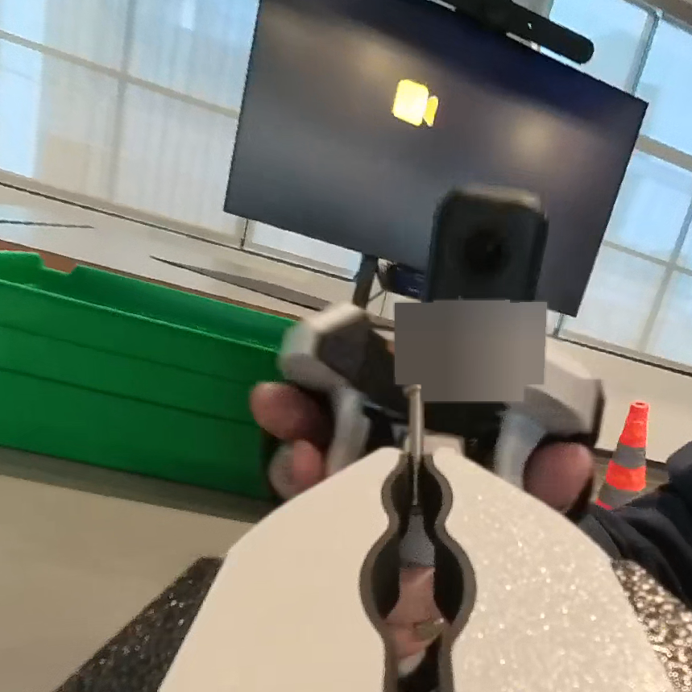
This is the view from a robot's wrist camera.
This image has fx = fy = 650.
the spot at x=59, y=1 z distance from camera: 13.0 feet.
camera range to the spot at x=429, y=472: 0.4 feet.
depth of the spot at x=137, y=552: 1.1 feet.
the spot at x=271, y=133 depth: 9.1 feet.
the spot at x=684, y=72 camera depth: 14.5 feet.
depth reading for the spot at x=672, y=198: 14.8 feet.
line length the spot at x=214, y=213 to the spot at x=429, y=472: 13.6 feet.
